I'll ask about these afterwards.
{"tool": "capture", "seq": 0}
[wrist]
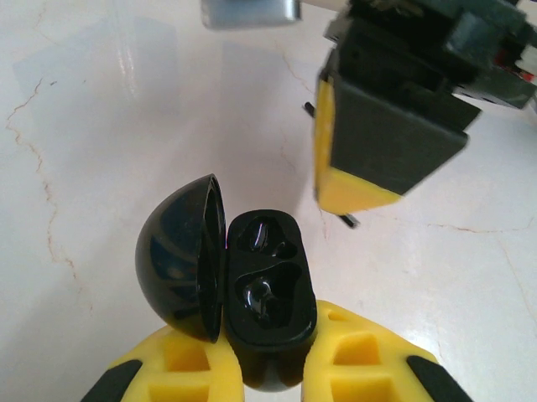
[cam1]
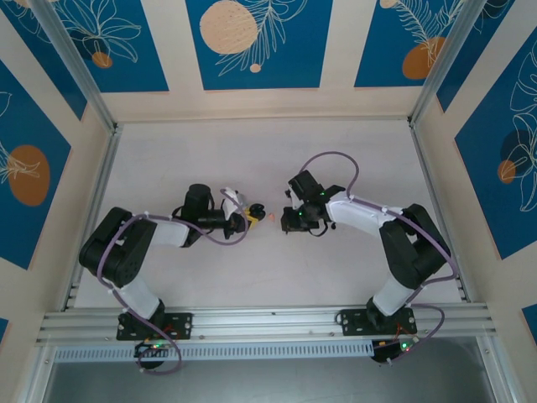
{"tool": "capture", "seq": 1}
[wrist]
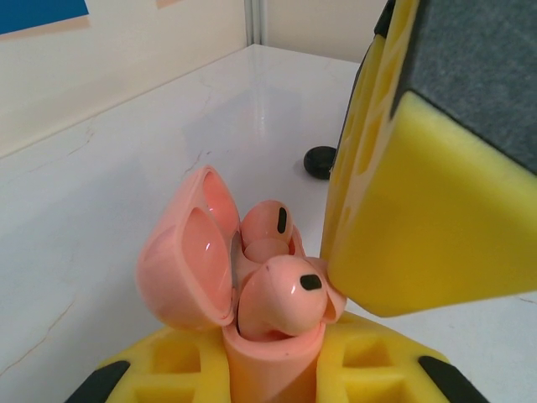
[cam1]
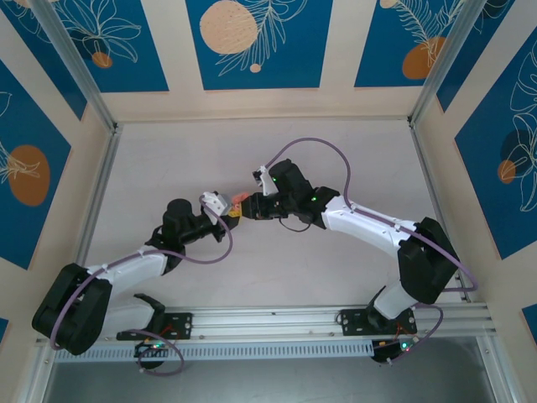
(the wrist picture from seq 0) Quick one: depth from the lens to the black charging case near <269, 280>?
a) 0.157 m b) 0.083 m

b

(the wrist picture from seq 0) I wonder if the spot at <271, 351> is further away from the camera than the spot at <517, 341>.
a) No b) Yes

a

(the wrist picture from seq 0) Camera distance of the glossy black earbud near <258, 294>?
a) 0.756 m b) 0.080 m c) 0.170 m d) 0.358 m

b

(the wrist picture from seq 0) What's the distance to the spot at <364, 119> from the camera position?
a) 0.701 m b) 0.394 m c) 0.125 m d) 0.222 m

c

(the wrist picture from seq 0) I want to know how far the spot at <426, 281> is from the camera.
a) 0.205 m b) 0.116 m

a

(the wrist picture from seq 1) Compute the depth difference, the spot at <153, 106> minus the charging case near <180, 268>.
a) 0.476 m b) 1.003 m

a

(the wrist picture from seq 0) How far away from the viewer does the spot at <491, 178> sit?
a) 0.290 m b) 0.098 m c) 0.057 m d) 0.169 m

a

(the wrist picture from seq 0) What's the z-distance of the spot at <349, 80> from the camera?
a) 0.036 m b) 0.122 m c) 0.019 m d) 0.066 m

b

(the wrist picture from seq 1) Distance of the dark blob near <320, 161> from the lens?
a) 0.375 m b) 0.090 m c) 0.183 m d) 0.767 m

a

